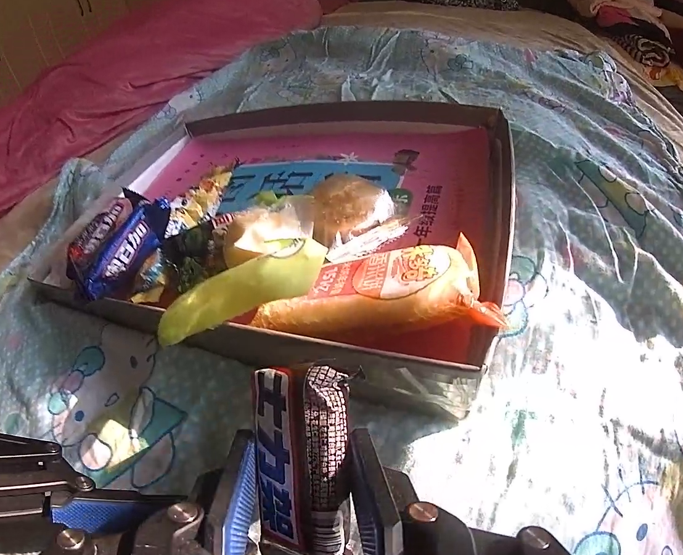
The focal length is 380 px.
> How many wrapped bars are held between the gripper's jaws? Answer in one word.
One
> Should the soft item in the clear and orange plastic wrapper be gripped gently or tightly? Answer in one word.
Gently
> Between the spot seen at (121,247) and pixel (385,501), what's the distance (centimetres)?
roughly 17.2 centimetres
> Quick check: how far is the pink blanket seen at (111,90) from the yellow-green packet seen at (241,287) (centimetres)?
roughly 68.3 centimetres
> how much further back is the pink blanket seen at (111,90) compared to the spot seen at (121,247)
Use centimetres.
roughly 37.9 centimetres
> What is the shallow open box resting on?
The shallow box is resting on a teal cartoon-print bedspread.
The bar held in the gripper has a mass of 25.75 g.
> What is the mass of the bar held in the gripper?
25.75 g
